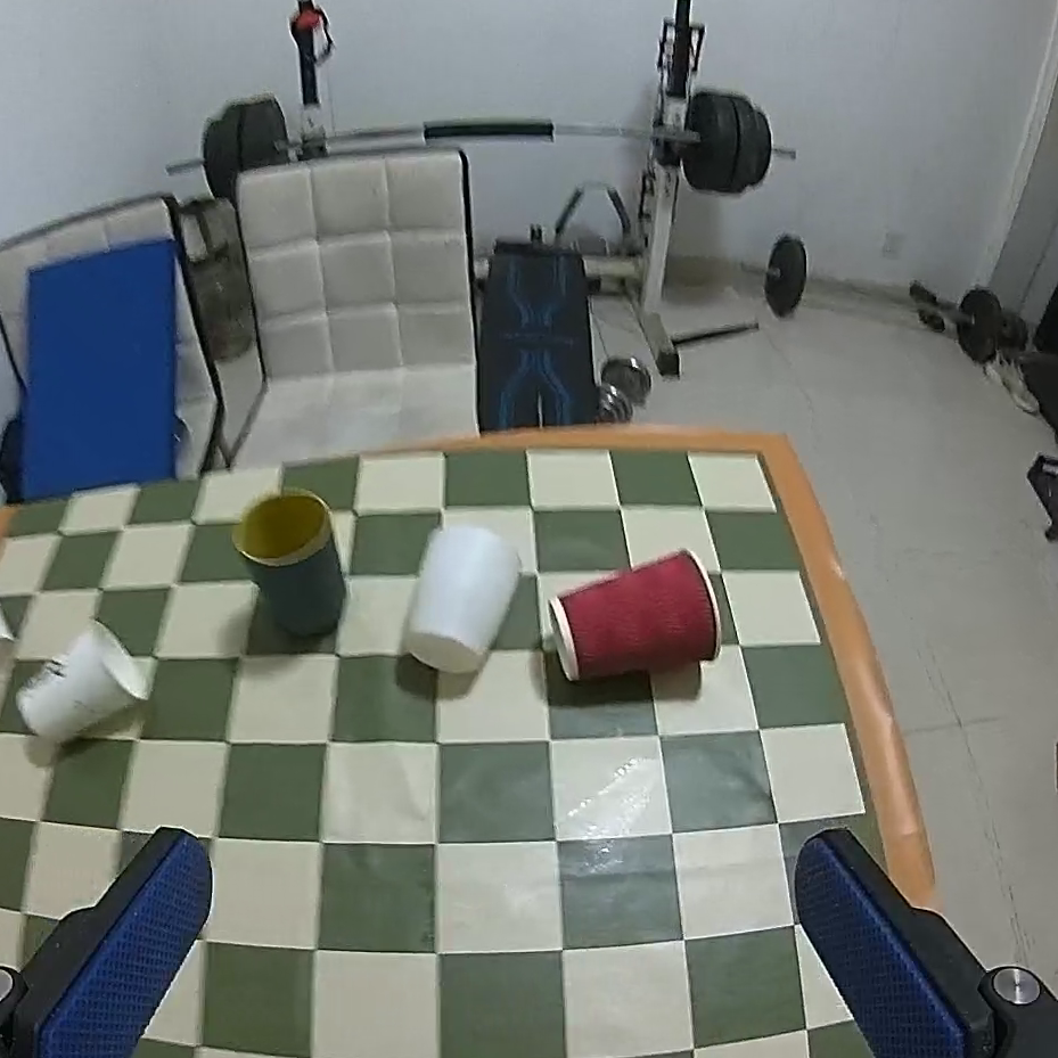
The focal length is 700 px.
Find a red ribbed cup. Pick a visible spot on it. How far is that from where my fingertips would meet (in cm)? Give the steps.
Where the fingertips would meet: pixel (505, 823), depth ≈ 12.9 cm
Red ribbed cup: pixel (637, 614), depth ≈ 47.2 cm
Forward = object depth − fingertip depth = 47.2 − 12.9 = 34.3 cm
Right of the fingertips ≈ 9.3 cm
Down from the fingertips ≈ -4.8 cm
Total distance = √(forward² + right² + down²) = √(34.3² + 9.3² + (-4.8)²) = 35.9 cm
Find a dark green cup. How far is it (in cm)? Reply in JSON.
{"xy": [293, 563], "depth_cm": 46.0}
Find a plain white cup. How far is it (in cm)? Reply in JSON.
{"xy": [460, 597], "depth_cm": 48.7}
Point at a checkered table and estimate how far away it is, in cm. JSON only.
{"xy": [509, 942], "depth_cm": 41.4}
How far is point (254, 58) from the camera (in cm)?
143.6
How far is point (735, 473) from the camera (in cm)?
65.0
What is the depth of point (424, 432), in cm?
112.5
